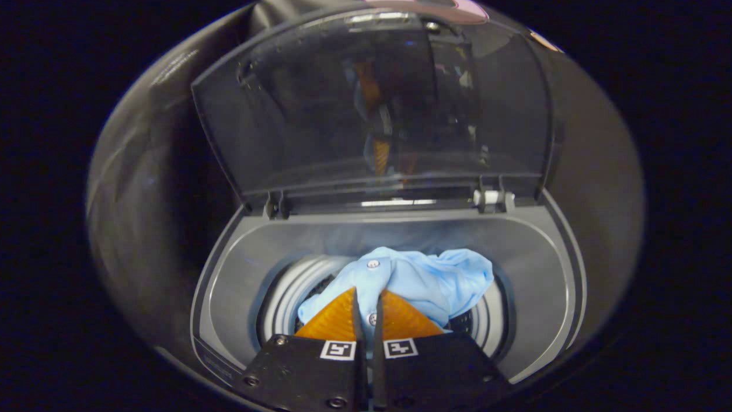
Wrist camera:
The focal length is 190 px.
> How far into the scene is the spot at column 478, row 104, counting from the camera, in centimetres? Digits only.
12.2
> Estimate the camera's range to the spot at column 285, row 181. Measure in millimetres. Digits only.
219
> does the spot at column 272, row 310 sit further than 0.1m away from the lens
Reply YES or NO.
YES
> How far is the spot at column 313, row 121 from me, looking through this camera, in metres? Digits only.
0.155
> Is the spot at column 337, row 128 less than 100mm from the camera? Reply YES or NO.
NO
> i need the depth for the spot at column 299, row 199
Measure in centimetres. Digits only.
23.3
